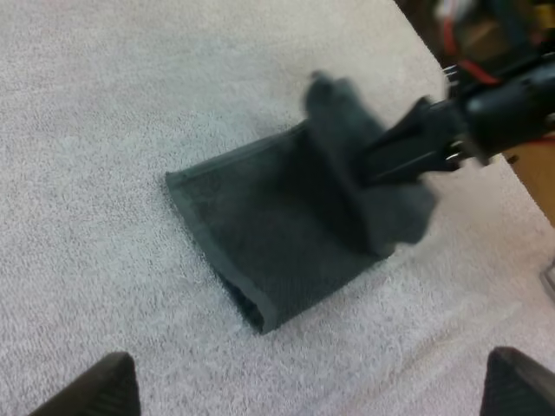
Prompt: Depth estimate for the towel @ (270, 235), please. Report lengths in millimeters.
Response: Roughly 410 mm.

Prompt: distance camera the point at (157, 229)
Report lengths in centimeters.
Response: Roughly 37.6 cm.

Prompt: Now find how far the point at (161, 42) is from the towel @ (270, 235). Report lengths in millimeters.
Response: Roughly 191 mm.

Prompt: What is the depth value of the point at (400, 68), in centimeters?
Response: Roughly 60.8 cm.

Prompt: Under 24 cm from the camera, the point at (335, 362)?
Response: No.

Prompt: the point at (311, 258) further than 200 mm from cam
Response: Yes.

